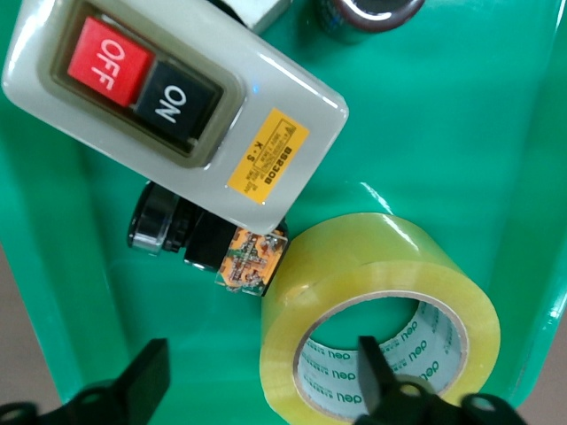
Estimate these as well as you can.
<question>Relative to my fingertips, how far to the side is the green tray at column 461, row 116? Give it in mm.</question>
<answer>92 millimeters to the right</answer>
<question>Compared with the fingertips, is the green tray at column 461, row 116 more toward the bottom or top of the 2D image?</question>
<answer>Top</answer>
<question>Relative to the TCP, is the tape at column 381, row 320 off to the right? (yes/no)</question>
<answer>Yes</answer>
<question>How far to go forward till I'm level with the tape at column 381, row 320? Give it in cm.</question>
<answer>4.4 centimeters</answer>
